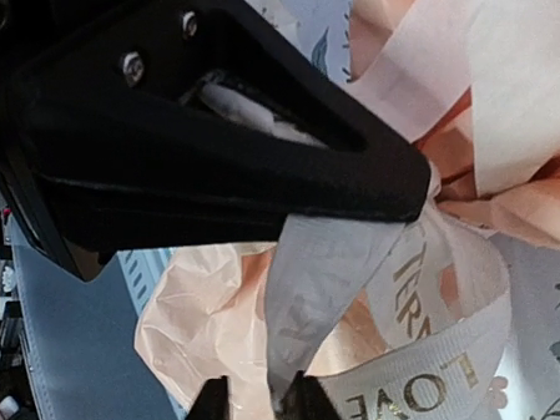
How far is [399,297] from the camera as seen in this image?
0.304 ft

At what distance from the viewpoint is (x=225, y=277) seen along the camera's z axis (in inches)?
6.33

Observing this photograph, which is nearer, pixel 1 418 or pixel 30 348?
pixel 30 348

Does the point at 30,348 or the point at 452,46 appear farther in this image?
the point at 30,348

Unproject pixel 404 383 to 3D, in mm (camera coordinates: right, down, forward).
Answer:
(28, 39, 87)

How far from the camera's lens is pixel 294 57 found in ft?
0.307

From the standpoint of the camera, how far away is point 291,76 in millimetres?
91

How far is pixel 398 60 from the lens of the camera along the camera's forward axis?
103mm

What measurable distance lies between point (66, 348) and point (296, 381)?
44.0 cm

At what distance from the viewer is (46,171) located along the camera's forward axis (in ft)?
0.246

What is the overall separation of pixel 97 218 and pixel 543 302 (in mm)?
140

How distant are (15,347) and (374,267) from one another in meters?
0.799

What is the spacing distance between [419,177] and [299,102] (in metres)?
0.031

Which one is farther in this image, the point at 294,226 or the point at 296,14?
the point at 296,14

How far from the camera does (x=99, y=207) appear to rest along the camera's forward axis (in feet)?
0.282

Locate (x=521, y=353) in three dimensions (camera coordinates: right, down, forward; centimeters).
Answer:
(8.7, 5.2, 13.0)

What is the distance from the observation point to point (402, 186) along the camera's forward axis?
0.268ft

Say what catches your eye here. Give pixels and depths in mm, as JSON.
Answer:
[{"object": "ribbon", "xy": [428, 378], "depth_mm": 86}]
